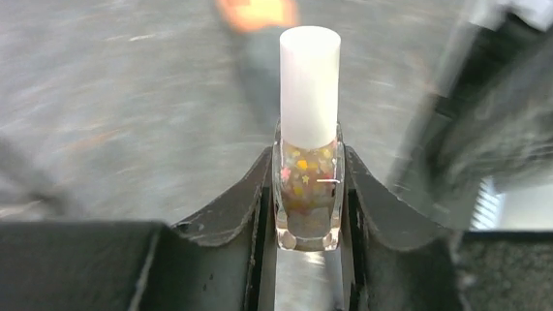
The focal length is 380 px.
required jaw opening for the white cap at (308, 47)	1.5 cm
